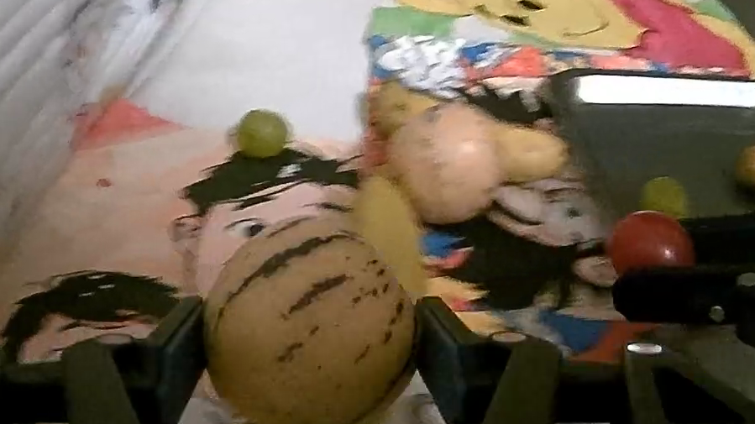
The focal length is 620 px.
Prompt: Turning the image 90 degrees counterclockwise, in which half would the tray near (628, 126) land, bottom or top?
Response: top

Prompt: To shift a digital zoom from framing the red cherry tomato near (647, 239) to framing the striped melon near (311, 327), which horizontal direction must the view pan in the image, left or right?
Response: left

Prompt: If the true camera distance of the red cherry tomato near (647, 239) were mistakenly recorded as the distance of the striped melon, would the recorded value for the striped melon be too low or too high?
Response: too high

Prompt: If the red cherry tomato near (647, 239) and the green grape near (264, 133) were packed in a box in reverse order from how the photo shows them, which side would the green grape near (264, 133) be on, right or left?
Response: right

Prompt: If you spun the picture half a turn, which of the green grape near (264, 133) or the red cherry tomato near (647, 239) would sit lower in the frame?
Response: the green grape

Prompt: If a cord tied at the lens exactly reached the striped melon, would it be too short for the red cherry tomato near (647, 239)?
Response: yes

